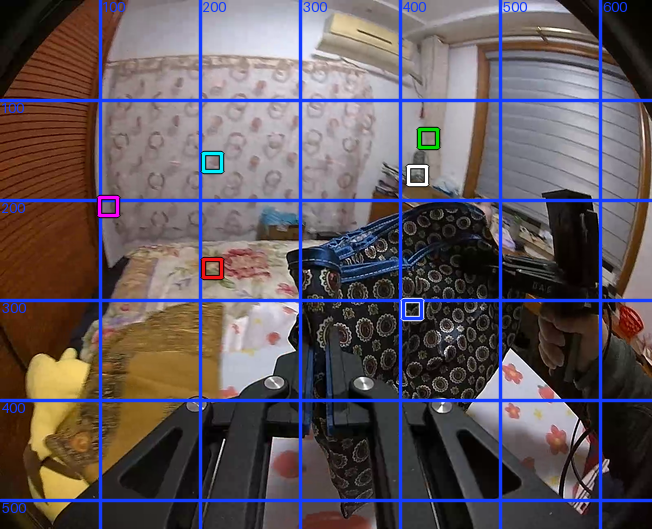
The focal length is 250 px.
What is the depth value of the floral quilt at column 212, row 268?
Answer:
1.05m
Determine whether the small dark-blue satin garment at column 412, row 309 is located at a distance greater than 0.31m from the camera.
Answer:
No
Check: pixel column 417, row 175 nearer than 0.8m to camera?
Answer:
No
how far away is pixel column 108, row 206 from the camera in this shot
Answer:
1.40m
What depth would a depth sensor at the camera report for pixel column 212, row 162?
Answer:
1.60m
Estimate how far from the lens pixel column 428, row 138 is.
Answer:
1.80m
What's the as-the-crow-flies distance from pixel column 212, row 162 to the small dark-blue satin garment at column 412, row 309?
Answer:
1.88m
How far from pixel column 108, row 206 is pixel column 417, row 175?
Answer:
2.54m
